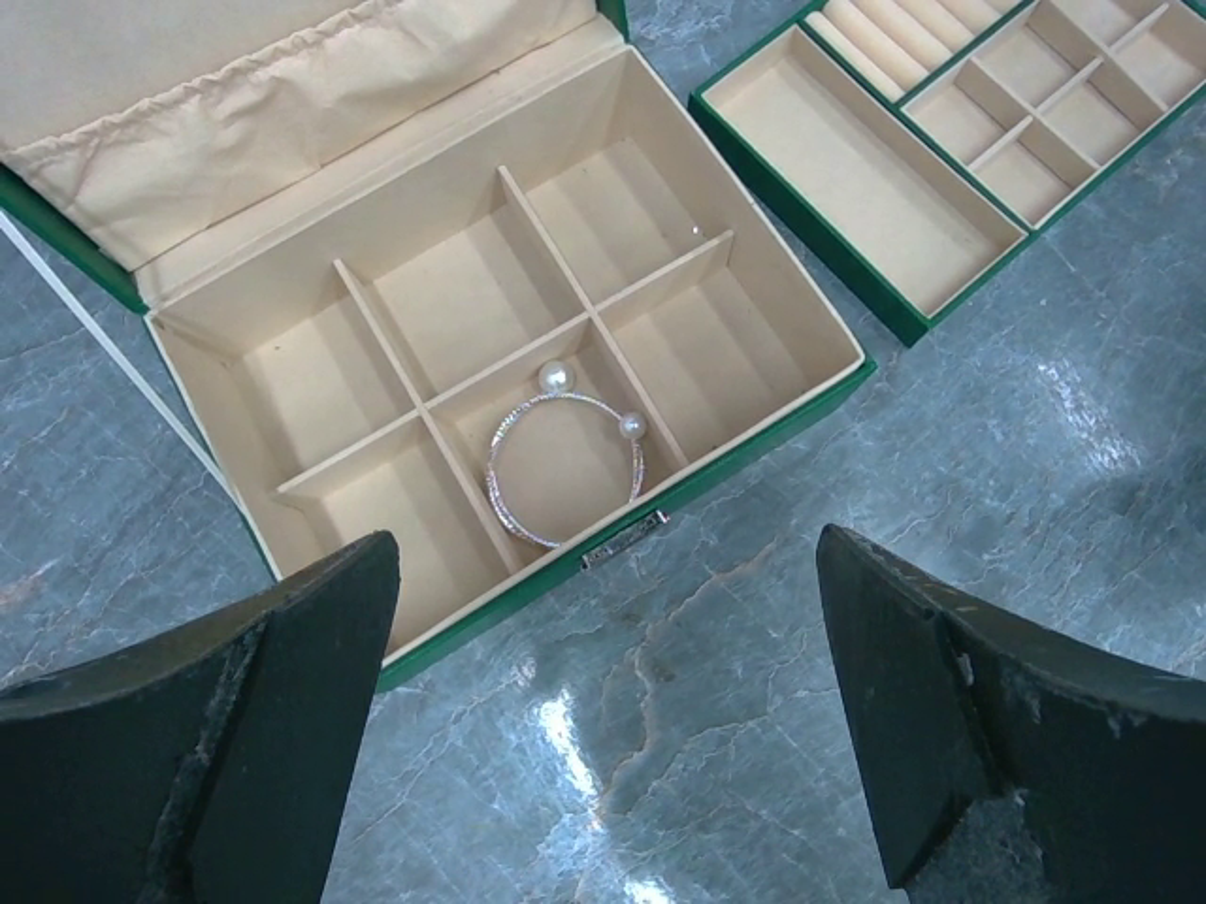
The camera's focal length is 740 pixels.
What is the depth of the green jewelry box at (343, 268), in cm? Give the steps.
True size ~ 22.3 cm
Edges: (179, 384), (641, 61)
Size in pixels = sqrt((641 - 179)**2 + (384 - 61)**2) = 564 px
Depth = focal length * true size / size in pixels = 740 * 22.3 / 564 = 29.3 cm
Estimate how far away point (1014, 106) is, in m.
0.342
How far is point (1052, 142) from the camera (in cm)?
33.8
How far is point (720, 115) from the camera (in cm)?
34.0
